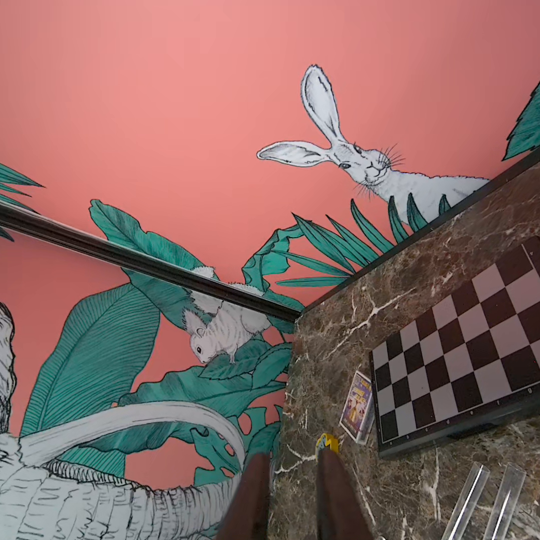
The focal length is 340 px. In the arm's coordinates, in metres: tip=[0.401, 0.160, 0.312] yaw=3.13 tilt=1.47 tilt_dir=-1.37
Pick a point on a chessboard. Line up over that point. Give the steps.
Chessboard: at (498, 357)
Where the gripper would land: (293, 459)
Offset right in the image ≈ -0.074 m, after correcting for the viewing angle (in raw pixels, the point is right of the landing spot)
Offset up in the image ≈ 0.166 m
Image right, in the arm's axes = (cos(yaw), sin(yaw)) = (cos(3.13), sin(3.13)) = (-1.000, 0.012)
Image up, in the arm's axes = (-sin(yaw), cos(yaw)) = (-0.012, -1.000)
Move = offset right * image right + offset up * image up = -0.074 * (-1.000, 0.012) + 0.166 * (-0.012, -1.000) = (0.072, -0.167) m
New position = tip + move = (0.401, 0.160) + (0.072, -0.167) = (0.473, -0.007) m
Distance to move = sqrt(0.072^2 + (-0.167)^2) = 0.182 m
Lined up before moving (within 0.02 m)? 0.182 >= 0.02, so no
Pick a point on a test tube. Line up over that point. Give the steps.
Test tube: at (478, 476)
Where the gripper would land: (293, 459)
Offset right in the image ≈ -0.165 m, after correcting for the viewing angle (in raw pixels, the point is right of the landing spot)
Offset up in the image ≈ 0.097 m, after correcting for the viewing angle (in raw pixels, the point is below the landing spot)
Image right, in the arm's axes = (cos(yaw), sin(yaw)) = (cos(3.13), sin(3.13)) = (-1.000, 0.012)
Image up, in the arm's axes = (-sin(yaw), cos(yaw)) = (-0.012, -1.000)
Move = offset right * image right + offset up * image up = -0.165 * (-1.000, 0.012) + 0.097 * (-0.012, -1.000) = (0.164, -0.099) m
New position = tip + move = (0.401, 0.160) + (0.164, -0.099) = (0.565, 0.061) m
Distance to move = sqrt(0.164^2 + (-0.099)^2) = 0.192 m
Lined up before moving (within 0.02 m)? 0.192 >= 0.02, so no
